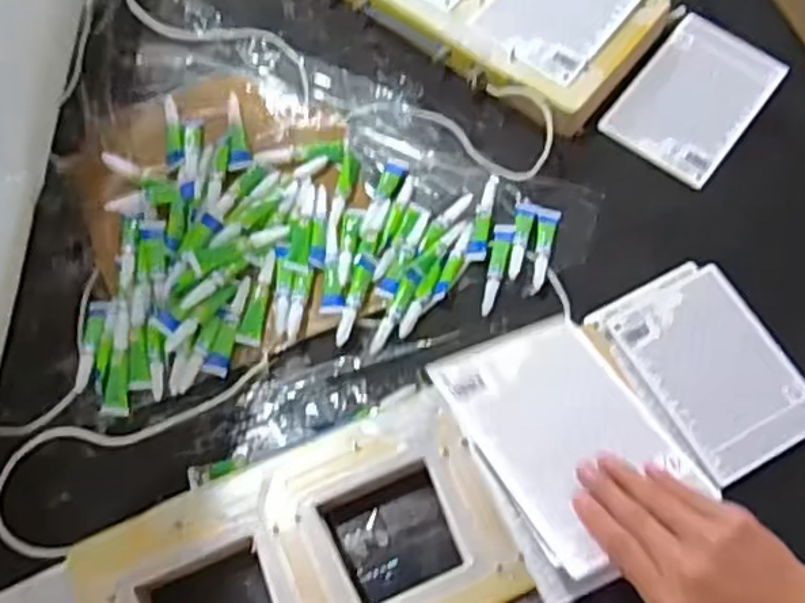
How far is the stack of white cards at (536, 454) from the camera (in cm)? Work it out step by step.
Edge pixels: (439, 361), (606, 583)
Actual size ≈ 17.6 cm
Size in the image = sqrt((606 - 439)^2 + (583 - 361)^2) = 278 px
Focal length ≈ 800 px
Distance = focal length * actual size / size in the image = 800 * 17.6 / 278 = 50.6 cm
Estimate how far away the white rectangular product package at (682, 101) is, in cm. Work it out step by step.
Edge pixels: (738, 37), (646, 161)
Actual size ≈ 14.8 cm
Size in the image = sqrt((738 - 646)^2 + (161 - 37)^2) = 154 px
Distance = focal length * actual size / size in the image = 800 * 14.8 / 154 = 76.9 cm
